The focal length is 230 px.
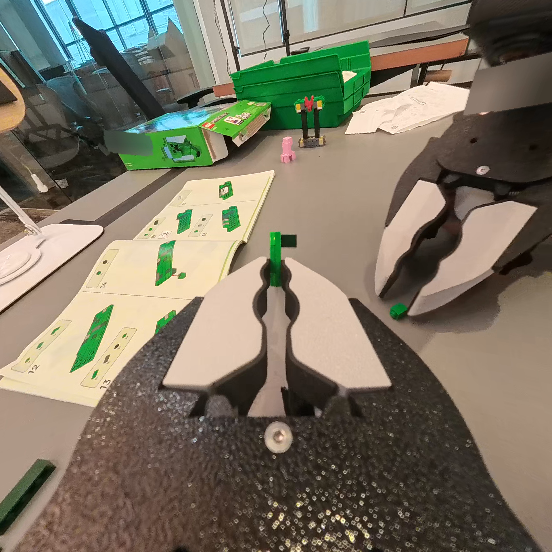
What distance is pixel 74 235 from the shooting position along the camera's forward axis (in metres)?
0.376

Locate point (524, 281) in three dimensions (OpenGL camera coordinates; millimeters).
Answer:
(198, -4, -185)

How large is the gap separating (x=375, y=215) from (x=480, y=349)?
0.175 metres

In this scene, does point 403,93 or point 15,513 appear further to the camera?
point 403,93

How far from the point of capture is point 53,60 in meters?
3.636

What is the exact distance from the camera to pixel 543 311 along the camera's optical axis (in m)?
0.165

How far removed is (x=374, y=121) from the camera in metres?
0.486

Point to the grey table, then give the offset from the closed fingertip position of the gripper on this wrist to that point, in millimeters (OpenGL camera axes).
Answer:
(328, 194), offset (76, 109, -190)

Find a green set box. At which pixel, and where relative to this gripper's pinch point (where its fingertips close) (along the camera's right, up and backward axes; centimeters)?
(191, 140), offset (-17.4, 27.0, -33.3)

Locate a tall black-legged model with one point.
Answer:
(310, 122)

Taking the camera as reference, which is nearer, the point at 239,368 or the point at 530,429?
the point at 239,368

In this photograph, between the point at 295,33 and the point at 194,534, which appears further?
the point at 295,33

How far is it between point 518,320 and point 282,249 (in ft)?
0.663

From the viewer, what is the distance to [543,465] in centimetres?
11.3

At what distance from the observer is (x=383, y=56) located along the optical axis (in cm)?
61.8

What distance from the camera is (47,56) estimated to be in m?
3.605

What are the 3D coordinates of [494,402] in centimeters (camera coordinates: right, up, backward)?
(12.6, -7.3, -13.4)

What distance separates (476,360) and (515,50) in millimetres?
164

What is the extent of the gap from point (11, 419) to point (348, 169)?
1.559ft

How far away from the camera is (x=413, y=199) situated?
17.4 cm

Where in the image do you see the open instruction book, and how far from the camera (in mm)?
(167, 268), 256 mm
